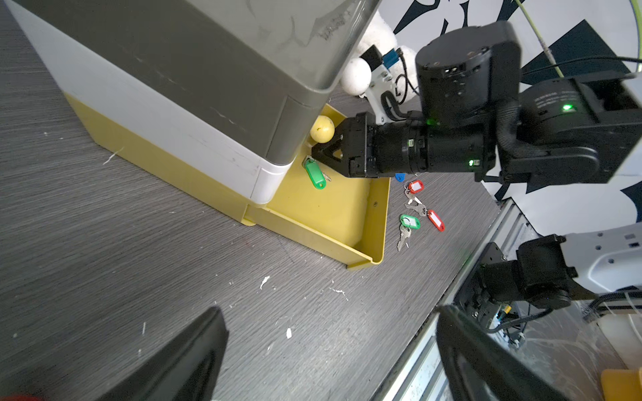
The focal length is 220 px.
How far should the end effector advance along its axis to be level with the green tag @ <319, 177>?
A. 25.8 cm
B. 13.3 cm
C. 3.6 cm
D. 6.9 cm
A. 25.8 cm
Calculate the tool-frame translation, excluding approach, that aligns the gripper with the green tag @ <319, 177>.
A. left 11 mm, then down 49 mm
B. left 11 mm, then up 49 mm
A. left 11 mm, then down 49 mm
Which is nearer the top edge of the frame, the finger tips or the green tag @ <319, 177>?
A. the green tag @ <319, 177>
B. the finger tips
A. the green tag @ <319, 177>
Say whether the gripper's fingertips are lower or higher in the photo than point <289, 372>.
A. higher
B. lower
A. higher
